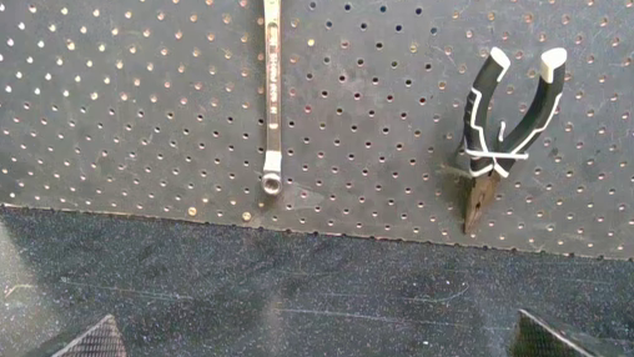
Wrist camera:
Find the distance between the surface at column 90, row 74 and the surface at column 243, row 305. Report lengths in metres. 0.230 m
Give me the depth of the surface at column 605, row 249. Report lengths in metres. 0.365 m
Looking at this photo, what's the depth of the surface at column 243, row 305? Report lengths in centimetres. 30.0 cm
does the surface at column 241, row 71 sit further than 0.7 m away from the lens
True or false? false
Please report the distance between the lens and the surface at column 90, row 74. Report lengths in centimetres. 33.5 cm
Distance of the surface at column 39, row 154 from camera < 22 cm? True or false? false
